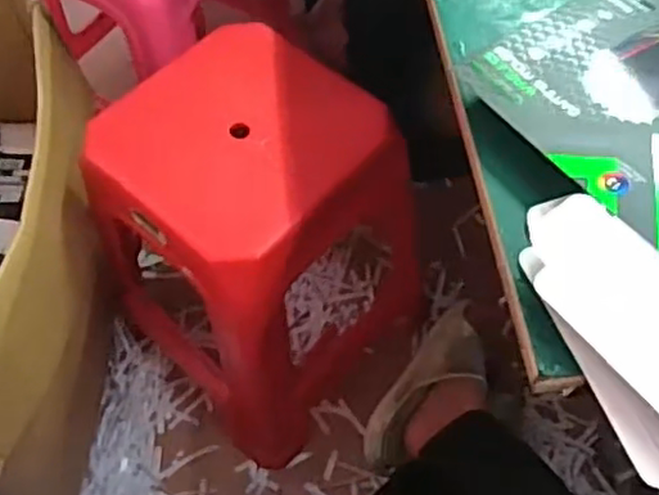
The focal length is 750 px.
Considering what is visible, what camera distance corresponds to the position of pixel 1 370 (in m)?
0.829

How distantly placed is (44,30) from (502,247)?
817 mm

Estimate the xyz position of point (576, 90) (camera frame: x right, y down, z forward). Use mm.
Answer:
(167, -106, 509)

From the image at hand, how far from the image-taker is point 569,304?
426mm

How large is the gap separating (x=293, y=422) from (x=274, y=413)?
0.183 feet

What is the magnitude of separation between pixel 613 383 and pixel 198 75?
0.710 meters

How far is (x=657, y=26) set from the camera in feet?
1.757

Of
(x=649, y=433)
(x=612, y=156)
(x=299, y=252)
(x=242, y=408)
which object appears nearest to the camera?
(x=649, y=433)

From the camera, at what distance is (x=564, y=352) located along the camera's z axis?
438mm

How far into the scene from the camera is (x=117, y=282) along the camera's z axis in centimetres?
113.6

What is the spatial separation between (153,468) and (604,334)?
3.033 ft

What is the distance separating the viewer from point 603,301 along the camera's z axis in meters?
0.422

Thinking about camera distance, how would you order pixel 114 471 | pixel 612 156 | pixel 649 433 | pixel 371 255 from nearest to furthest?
pixel 649 433, pixel 612 156, pixel 114 471, pixel 371 255

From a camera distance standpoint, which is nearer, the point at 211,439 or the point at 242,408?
the point at 242,408

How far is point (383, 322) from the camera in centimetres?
124.2

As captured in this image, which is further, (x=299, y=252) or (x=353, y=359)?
(x=353, y=359)

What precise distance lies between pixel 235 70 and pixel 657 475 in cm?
72.3

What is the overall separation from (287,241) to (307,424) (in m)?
0.469

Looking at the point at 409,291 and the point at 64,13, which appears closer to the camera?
the point at 409,291

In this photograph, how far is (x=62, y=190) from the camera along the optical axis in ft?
3.127

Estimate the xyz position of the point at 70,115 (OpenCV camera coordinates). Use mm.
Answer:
(-353, -180, 1023)

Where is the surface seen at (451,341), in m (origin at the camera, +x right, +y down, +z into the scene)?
(0.174, 0.134, 1.075)

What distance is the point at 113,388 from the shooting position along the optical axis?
125.0cm
